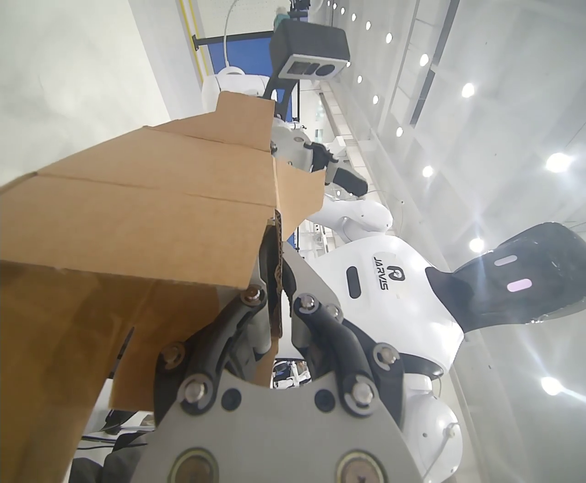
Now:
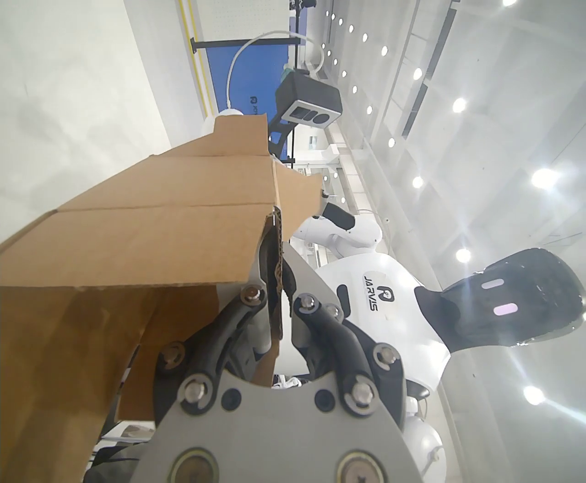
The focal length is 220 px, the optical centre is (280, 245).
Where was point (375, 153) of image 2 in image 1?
[382, 143]
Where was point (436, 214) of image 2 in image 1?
[447, 203]
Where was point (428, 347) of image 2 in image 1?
[440, 326]
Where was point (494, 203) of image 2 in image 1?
[507, 189]
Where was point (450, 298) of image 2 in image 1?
[462, 277]
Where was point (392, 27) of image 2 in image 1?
[395, 14]
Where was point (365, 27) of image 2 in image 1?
[367, 15]
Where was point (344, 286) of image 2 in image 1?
[353, 268]
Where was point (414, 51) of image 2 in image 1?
[419, 37]
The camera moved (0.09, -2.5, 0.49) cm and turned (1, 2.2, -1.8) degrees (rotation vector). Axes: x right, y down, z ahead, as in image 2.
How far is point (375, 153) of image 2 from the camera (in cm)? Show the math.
In image 1: (382, 143)
Lens distortion: small
Without the rotation = (382, 143) rotated by (-1, -2.2, 1.8) degrees = (374, 152)
Shift in x = 374 - 375 = -1 px, too small to triangulate
Estimated depth ≈ 562.9 cm
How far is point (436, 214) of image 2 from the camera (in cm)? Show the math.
In image 1: (447, 203)
Lens distortion: too large to triangulate
Estimated depth ≈ 402.9 cm
